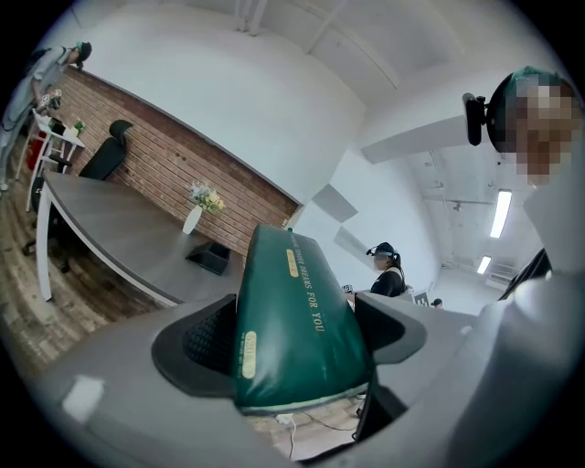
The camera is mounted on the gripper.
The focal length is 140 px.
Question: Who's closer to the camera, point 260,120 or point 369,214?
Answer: point 260,120

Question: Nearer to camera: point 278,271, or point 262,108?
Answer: point 278,271

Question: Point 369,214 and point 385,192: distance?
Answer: 442 millimeters

